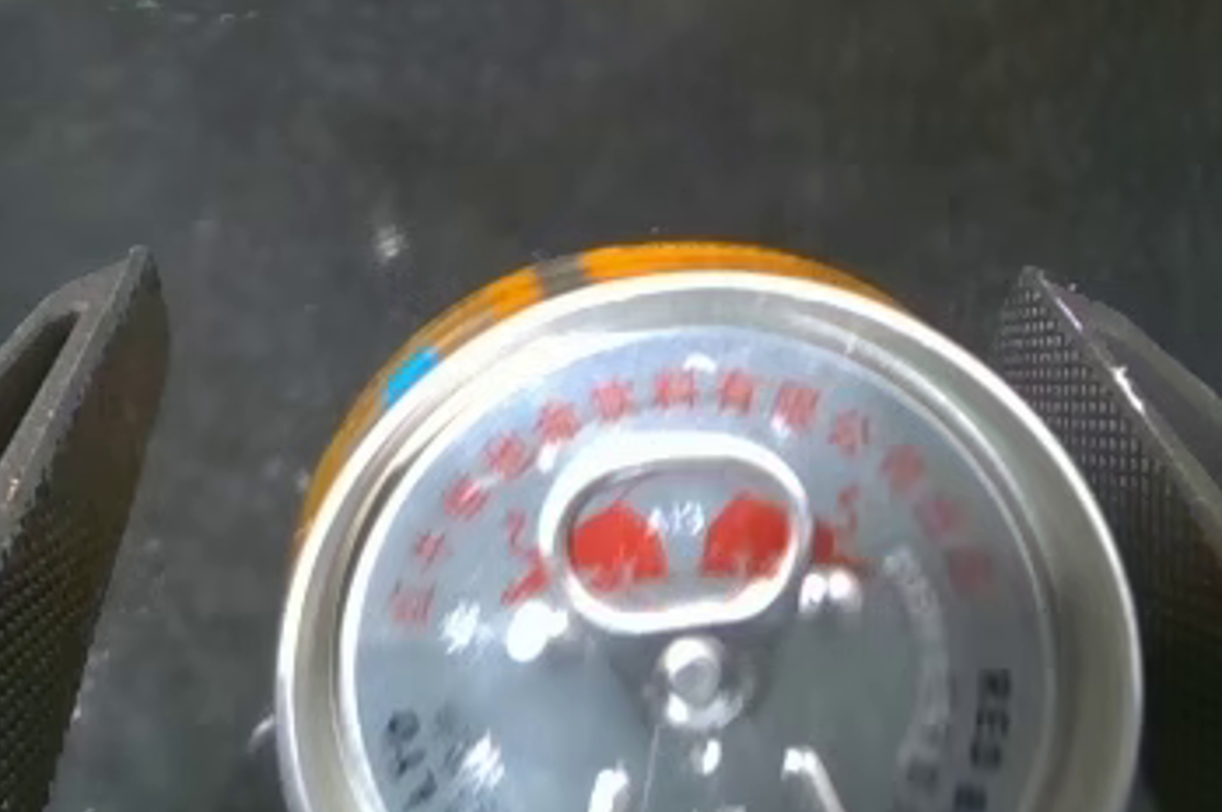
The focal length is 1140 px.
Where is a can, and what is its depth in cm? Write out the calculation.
Position in the image: (705, 663)
Opposite edges: (288, 603), (1129, 603)
Size in pixels = 1129 - 288 = 841 px
True size ≈ 5.8 cm
Depth = focal length * true size / size in pixels = 1140 * 5.8 / 841 = 7.9 cm
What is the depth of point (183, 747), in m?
0.171
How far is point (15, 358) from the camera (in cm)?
10.6
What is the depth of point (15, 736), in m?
0.089
